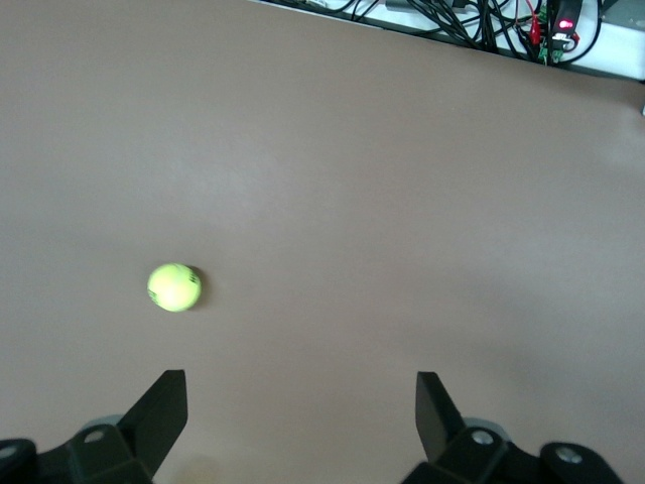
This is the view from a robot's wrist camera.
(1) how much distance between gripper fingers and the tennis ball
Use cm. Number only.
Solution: 43.1
